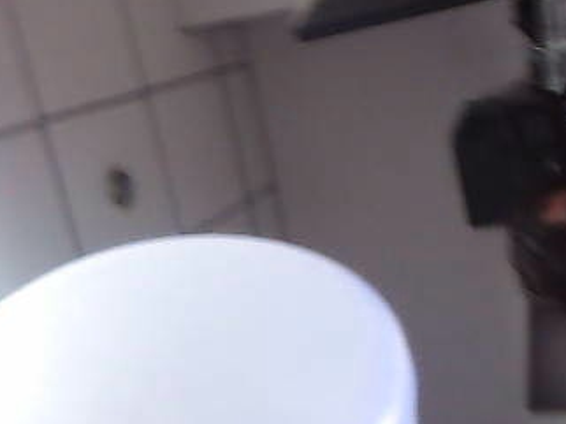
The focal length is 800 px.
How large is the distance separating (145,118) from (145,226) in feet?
1.300

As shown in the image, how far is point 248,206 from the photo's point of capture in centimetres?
357.9

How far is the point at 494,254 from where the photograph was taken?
131.56 inches

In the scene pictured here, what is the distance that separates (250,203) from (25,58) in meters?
1.345

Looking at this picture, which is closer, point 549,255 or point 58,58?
point 549,255

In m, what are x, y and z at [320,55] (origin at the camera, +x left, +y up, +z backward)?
(-0.163, 0.672, -3.465)

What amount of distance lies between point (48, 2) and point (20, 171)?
56.4 cm

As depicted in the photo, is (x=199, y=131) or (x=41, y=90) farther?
(x=199, y=131)

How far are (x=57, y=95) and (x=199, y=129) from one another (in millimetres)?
801

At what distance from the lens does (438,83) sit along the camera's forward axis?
3291mm

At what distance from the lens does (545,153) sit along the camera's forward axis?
3.071m

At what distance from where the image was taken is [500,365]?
11.249 feet

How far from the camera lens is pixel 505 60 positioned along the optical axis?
3.164 metres

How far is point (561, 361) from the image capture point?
3086 millimetres

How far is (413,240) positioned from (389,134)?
473mm

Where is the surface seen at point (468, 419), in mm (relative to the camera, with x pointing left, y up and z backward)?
(-833, -933, -3540)

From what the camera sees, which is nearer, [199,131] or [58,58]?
[58,58]

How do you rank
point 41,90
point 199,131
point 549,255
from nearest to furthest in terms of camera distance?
point 549,255, point 41,90, point 199,131

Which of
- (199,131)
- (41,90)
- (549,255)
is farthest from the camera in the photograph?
(199,131)

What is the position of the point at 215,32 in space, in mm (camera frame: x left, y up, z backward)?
(284, 753, -3409)

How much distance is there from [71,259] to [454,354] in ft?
5.836

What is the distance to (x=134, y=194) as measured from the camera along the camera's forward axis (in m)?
2.900

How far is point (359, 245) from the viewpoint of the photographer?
11.787 feet
